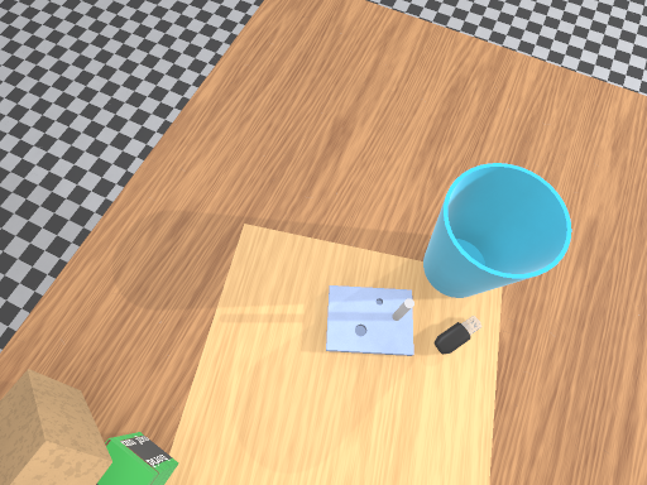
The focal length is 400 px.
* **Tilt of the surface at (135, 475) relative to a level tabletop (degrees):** 0
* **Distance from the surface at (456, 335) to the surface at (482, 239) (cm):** 9.3
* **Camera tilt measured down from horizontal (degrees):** 69
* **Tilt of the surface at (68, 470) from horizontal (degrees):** 51
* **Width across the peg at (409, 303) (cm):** 0.8
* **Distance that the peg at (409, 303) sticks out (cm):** 5.6
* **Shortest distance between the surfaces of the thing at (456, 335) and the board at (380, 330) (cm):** 1.9
